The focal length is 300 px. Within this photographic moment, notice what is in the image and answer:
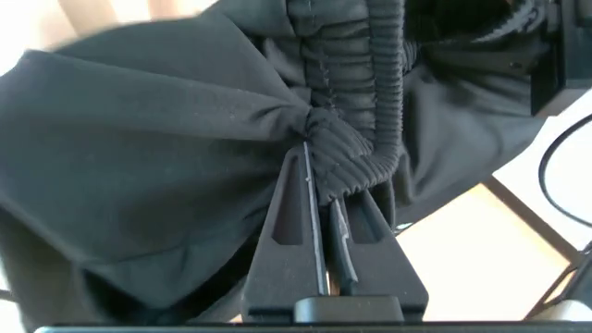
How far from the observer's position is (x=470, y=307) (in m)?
1.192

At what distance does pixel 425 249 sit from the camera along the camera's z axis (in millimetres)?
1272

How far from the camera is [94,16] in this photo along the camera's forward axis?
2.263ft

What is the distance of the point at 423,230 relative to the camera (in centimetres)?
131.4

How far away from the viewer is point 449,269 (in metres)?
1.230
